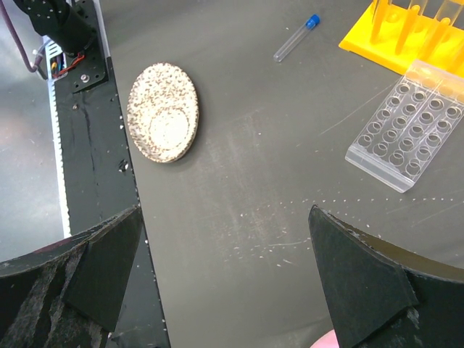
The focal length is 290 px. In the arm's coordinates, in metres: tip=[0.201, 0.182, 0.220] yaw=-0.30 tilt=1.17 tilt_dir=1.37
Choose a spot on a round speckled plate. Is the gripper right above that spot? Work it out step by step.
Round speckled plate: at (163, 101)
Going straight down, the gripper lands at: (265, 240)
Offset right in the image ≈ -0.149 m
Offset up in the image ≈ 0.207 m
Image right, in the arm's axes = (cos(yaw), sin(yaw)) = (cos(-0.30), sin(-0.30)) = (0.955, -0.296)
Image up, in the arm's axes = (-sin(yaw), cos(yaw)) = (0.296, 0.955)
Move = offset right × image right + offset up × image up = -0.149 × (0.955, -0.296) + 0.207 × (0.296, 0.955) = (-0.081, 0.242) m
Target = tip + move = (0.201, 0.182) + (-0.081, 0.242) = (0.120, 0.424) m
Distance to move = √((-0.081)² + 0.242²) = 0.255 m
Lined up (within 0.02 m)? 0.255 ≥ 0.02, so no
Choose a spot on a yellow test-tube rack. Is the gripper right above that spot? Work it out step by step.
Yellow test-tube rack: at (392, 35)
Going straight down, the gripper lands at: (265, 240)
Offset right in the image ≈ 0.172 m
Offset up in the image ≈ 0.250 m
Image right, in the arm's axes = (cos(yaw), sin(yaw)) = (cos(-0.30), sin(-0.30)) = (0.955, -0.296)
Image up, in the arm's axes = (-sin(yaw), cos(yaw)) = (0.296, 0.955)
Move = offset right × image right + offset up × image up = 0.172 × (0.955, -0.296) + 0.250 × (0.296, 0.955) = (0.238, 0.188) m
Target = tip + move = (0.201, 0.182) + (0.238, 0.188) = (0.439, 0.370) m
Distance to move = √(0.238² + 0.188²) = 0.303 m
Lined up (within 0.02 m)? 0.303 ≥ 0.02, so no
